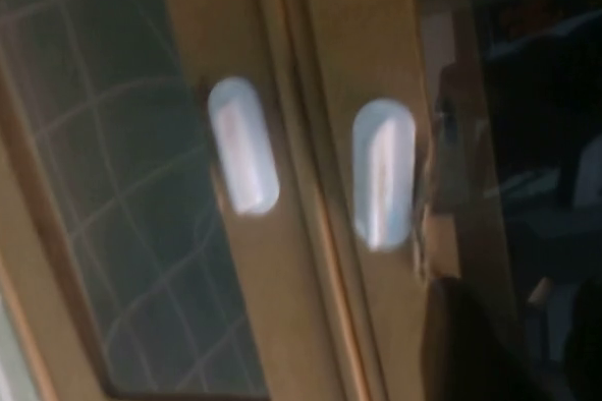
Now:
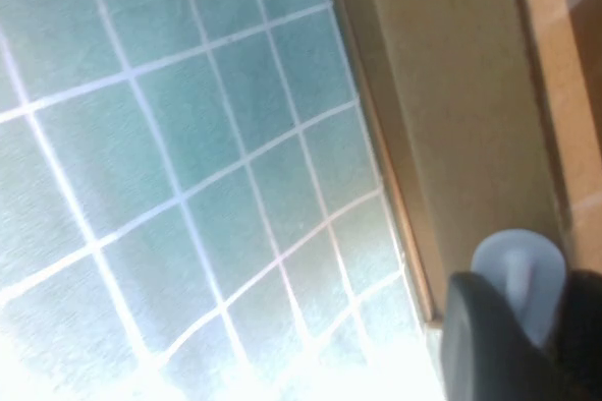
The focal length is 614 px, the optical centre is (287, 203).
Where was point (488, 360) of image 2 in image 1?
on the gripper
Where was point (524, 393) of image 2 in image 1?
on the gripper
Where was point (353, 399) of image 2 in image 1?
out of view
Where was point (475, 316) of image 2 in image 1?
on the gripper
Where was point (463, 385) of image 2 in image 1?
on the gripper
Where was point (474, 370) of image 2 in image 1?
on the gripper
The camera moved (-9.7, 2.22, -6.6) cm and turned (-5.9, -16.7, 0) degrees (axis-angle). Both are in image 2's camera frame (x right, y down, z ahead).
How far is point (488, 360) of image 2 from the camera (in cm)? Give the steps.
Same point in image 1: it moves with the camera, so can't triangulate
Depth by eye ≈ 7.8 cm
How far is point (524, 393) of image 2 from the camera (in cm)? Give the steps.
Same point in image 1: it moves with the camera, so can't triangulate
Depth by eye ≈ 6.8 cm
